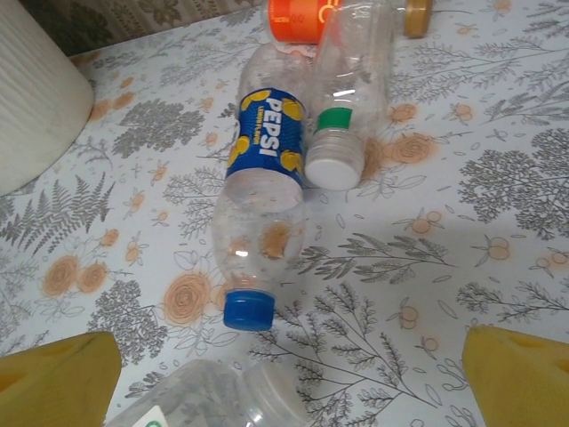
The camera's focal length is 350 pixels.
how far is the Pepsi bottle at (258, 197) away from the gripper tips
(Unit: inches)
It's 5.1in.

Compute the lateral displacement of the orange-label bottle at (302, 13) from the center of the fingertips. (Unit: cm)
1.6cm right, roughly.

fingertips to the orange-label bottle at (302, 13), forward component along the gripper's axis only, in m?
Around 0.306m forward.

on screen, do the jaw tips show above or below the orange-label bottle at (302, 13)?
In the shot, the jaw tips are below the orange-label bottle at (302, 13).

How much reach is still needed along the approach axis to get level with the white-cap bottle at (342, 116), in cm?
Looks like 17.8cm.

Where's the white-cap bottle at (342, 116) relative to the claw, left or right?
Confirmed: right.

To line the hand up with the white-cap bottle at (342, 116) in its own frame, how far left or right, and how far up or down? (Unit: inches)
Shift 1.5in right and 1.2in up.

